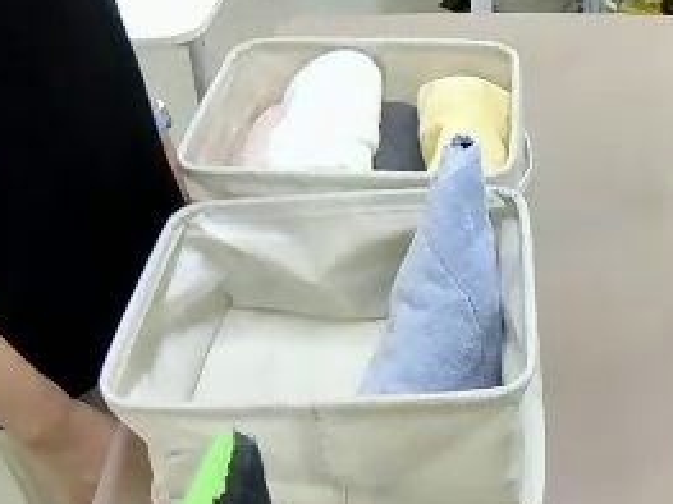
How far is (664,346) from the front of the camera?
0.723m

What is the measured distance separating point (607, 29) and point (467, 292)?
68.3 cm

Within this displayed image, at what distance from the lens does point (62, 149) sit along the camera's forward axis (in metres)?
0.744

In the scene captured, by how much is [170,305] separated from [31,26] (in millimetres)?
242

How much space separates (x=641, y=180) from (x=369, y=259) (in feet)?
1.099

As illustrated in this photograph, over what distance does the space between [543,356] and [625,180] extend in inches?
10.33

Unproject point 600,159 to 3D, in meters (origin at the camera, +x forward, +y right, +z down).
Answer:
(0.930, 0.272, -0.095)

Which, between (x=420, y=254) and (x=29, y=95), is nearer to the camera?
(x=420, y=254)

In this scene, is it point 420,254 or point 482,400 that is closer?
point 482,400

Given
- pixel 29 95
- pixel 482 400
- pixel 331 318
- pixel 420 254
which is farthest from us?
pixel 331 318

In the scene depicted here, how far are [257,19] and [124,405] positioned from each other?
2.995 m

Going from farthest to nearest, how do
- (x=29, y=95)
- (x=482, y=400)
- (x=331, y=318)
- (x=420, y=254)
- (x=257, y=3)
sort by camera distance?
(x=257, y=3)
(x=331, y=318)
(x=29, y=95)
(x=420, y=254)
(x=482, y=400)

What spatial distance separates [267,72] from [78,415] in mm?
377

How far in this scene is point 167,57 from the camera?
324.4cm

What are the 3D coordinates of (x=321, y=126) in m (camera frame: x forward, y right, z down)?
(0.787, -0.014, -0.106)

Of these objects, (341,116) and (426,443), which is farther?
(341,116)

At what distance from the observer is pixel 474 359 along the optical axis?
2.035ft

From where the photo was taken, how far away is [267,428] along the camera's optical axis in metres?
0.568

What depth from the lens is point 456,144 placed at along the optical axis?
2.103 ft

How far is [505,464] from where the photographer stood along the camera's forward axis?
57.6 centimetres

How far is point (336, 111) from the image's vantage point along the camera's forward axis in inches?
32.05

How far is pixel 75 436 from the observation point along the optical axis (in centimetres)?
78.3

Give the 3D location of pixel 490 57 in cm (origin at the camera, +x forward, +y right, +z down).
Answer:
(86.7, 14.5, -18.7)
